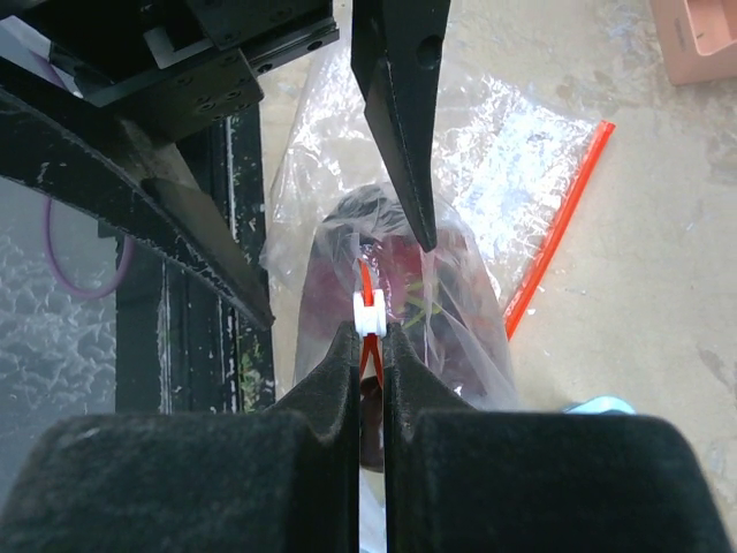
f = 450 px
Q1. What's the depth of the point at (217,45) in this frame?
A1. Around 121 millimetres.

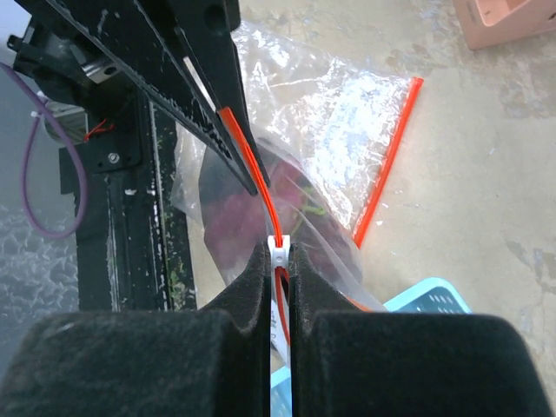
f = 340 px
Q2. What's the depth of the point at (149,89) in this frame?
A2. Around 121 millimetres.

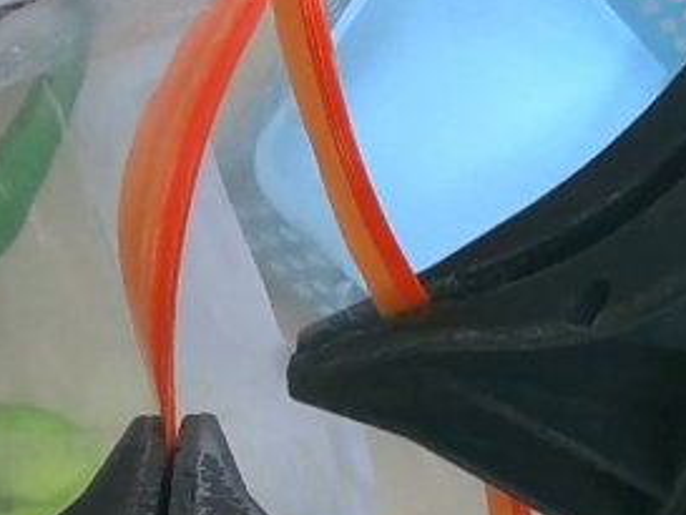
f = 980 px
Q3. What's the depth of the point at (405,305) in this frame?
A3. Around 194 millimetres.

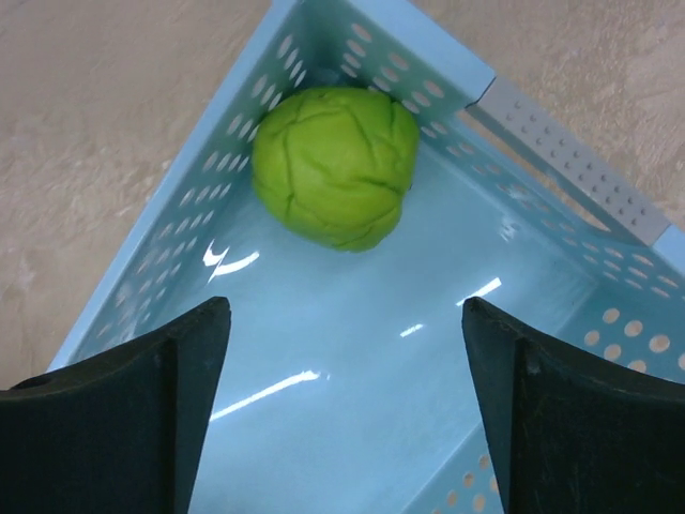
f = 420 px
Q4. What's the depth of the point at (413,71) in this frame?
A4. Around 135 millimetres.

